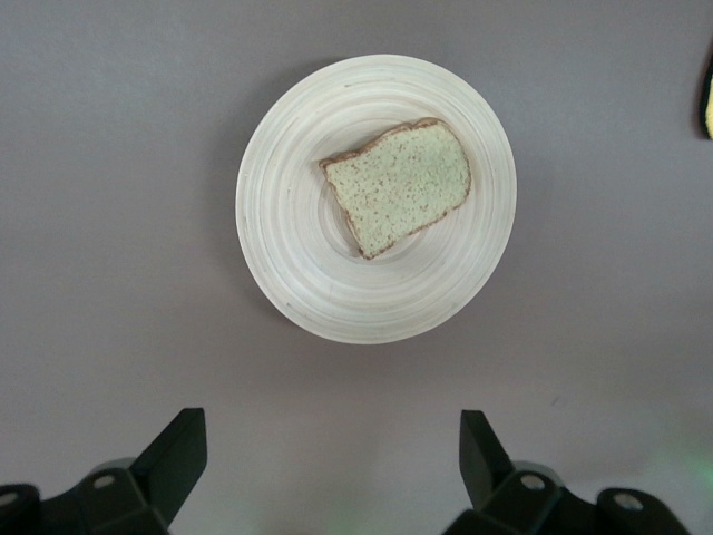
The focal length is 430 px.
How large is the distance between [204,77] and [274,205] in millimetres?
136

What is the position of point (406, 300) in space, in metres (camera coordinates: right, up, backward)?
(0.054, -0.033, -0.509)

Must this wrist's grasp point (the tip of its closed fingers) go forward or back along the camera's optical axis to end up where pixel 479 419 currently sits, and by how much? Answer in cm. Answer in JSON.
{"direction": "back", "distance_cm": 2.4}

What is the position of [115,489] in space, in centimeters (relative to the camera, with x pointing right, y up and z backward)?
(-6.0, -5.3, -10.5)

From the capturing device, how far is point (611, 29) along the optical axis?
0.483 meters

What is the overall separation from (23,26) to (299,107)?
9.28 inches

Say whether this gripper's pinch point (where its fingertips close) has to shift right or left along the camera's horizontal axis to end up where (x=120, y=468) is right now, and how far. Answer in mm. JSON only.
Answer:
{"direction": "left", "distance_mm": 57}

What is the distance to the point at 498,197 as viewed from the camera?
0.477m

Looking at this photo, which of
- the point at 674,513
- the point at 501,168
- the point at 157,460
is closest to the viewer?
the point at 157,460

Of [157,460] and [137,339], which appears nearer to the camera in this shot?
[157,460]

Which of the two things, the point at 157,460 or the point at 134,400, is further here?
the point at 134,400

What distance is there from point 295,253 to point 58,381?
0.299 metres

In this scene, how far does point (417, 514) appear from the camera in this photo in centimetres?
67.7

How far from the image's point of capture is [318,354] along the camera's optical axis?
1.772 ft

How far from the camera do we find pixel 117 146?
40.9cm

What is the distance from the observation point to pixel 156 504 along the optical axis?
0.388ft

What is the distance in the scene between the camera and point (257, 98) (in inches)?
16.79

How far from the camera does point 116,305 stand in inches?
18.08

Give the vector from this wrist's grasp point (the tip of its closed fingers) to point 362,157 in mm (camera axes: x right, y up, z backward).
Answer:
(13, 178, -271)

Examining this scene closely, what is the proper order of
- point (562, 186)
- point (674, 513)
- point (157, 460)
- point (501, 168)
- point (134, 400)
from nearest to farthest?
point (157, 460) → point (501, 168) → point (134, 400) → point (562, 186) → point (674, 513)

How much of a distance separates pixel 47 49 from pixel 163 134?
0.109m

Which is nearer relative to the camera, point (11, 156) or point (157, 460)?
point (157, 460)

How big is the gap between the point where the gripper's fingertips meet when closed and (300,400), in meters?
0.409

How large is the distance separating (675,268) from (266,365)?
597 mm

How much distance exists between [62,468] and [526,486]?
1.939 feet

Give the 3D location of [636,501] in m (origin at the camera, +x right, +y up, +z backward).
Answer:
(0.062, -0.051, -0.096)

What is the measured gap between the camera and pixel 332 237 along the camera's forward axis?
1.571ft
